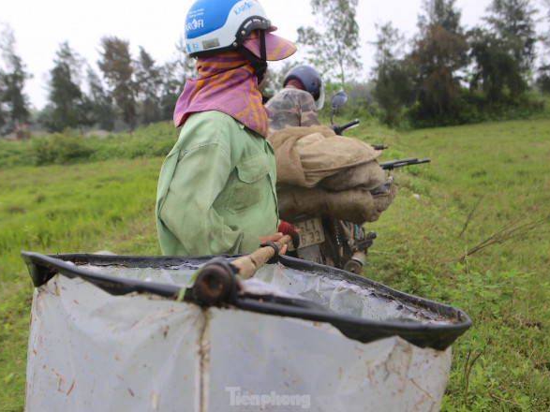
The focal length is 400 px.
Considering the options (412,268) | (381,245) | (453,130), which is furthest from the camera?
(453,130)

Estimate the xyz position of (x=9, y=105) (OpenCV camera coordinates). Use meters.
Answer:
(-20.36, -7.73, 30.01)

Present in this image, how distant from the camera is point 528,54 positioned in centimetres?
2833

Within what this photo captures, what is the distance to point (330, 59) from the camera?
24143 mm

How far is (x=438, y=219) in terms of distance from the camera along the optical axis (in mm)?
4656

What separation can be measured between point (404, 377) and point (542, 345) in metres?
1.98

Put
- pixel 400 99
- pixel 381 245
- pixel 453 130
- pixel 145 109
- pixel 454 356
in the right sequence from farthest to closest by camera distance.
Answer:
pixel 145 109 → pixel 400 99 → pixel 453 130 → pixel 381 245 → pixel 454 356

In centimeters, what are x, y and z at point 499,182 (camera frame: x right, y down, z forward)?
(370, -39, 658)

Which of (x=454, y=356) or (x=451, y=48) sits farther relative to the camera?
(x=451, y=48)

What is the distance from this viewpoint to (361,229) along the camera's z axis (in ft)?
10.7

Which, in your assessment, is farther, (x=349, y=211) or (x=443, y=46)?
(x=443, y=46)

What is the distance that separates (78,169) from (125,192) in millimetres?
9352

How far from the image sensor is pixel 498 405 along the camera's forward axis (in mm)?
1758

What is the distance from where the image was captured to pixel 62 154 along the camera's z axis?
751 inches

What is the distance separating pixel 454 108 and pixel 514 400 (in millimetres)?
25051

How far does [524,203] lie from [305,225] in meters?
4.19

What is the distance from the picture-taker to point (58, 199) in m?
9.07

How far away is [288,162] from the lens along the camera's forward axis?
2.17m

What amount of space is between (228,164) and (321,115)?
14751mm

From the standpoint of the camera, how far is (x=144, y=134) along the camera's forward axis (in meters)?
23.2

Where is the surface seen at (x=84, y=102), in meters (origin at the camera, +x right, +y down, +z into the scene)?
(-15.02, -8.17, 30.98)

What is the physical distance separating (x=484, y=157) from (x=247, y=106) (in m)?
8.71

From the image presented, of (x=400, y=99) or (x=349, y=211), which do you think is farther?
(x=400, y=99)
